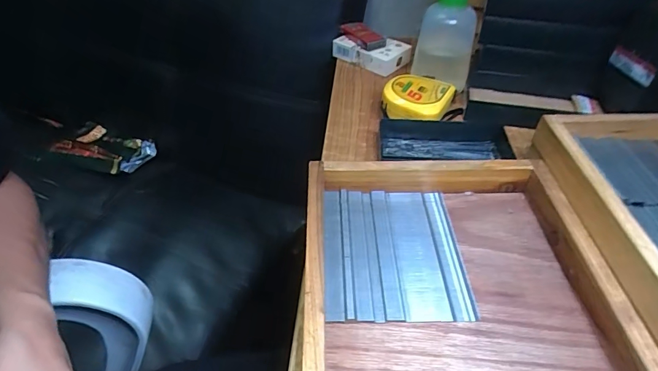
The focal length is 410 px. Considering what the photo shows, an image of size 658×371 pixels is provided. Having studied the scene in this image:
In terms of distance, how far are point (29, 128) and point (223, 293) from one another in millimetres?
833

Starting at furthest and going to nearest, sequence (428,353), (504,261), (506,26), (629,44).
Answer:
(506,26) > (629,44) > (504,261) > (428,353)

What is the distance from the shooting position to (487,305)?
280 millimetres

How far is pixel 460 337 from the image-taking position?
0.263 metres

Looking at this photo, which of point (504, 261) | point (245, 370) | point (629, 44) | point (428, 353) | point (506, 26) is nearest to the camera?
point (428, 353)

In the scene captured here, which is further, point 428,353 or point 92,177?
point 92,177

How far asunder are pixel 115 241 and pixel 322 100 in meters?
0.468

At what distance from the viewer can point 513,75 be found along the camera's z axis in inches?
18.53

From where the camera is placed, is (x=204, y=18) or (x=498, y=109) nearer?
(x=498, y=109)

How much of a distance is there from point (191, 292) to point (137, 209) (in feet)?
0.827

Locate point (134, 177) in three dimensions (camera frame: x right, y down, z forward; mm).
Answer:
(-437, -17, 914)

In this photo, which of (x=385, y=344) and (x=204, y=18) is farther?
(x=204, y=18)

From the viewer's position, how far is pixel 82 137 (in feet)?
3.333

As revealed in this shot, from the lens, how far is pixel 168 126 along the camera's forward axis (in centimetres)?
103.1

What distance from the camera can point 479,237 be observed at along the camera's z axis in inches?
12.67

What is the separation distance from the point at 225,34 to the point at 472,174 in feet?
2.714

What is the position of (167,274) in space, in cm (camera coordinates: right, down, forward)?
(-28.9, 16.0, 72.7)

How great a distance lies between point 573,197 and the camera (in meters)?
0.303

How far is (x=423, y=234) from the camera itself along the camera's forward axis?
326 mm

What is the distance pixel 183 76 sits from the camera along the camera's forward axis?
918 millimetres

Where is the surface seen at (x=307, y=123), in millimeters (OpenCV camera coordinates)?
(-44, -127, 829)

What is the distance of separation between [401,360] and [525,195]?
0.192m

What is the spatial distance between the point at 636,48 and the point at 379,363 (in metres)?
0.374
